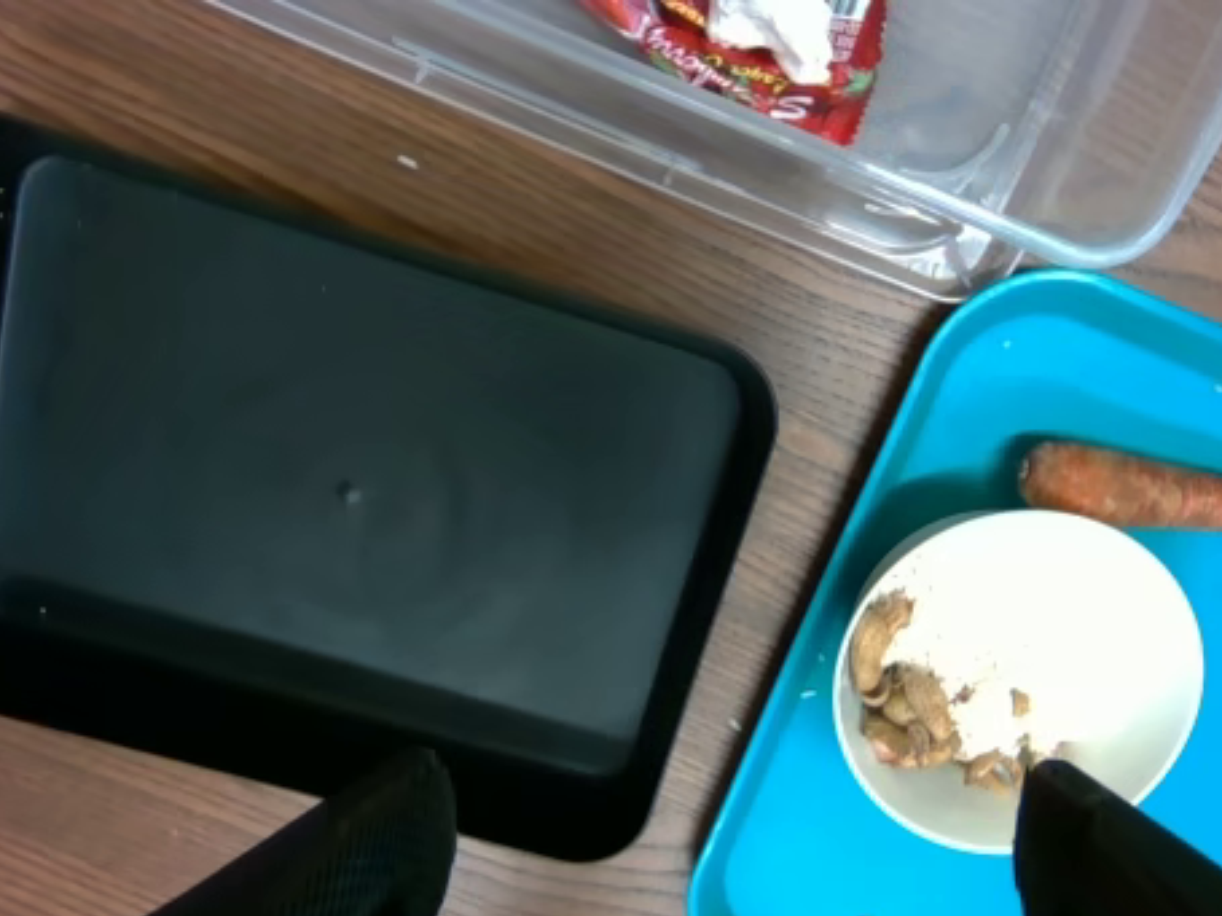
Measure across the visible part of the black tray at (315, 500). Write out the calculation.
Real span ≈ 18.9 cm
Opposite edges: (177, 756), (344, 231)
Span in pixels = sqrt((344 - 177)^2 + (756 - 231)^2) = 551 px
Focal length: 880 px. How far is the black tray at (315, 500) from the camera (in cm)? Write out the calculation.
Distance from the camera = focal length * real span / span in pixels = 880 * 18.9 / 551 = 30.2 cm
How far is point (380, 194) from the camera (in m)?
0.29
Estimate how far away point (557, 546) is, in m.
0.32
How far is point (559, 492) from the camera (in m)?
0.31
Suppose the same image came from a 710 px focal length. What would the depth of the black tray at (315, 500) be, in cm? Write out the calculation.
Distance from the camera = focal length * real span / span in pixels = 710 * 18.9 / 551 = 24.4 cm
